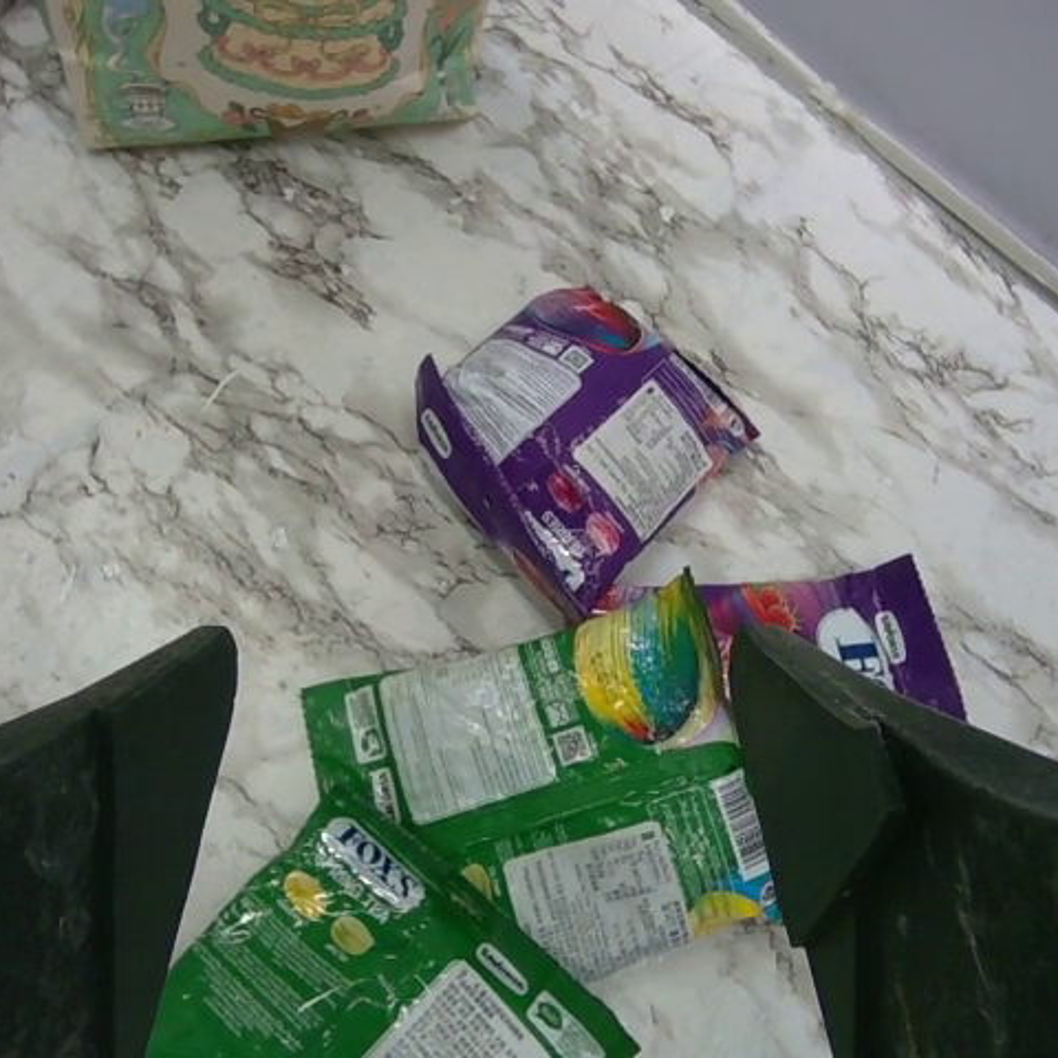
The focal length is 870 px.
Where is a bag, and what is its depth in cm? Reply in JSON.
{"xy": [162, 71], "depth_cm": 38.6}
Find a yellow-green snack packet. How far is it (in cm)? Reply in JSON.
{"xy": [565, 761], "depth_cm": 31.6}
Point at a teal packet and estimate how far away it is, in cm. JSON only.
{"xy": [358, 948], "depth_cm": 29.3}
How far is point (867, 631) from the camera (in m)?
0.381
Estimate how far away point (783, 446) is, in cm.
43.6
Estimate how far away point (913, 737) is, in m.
0.091
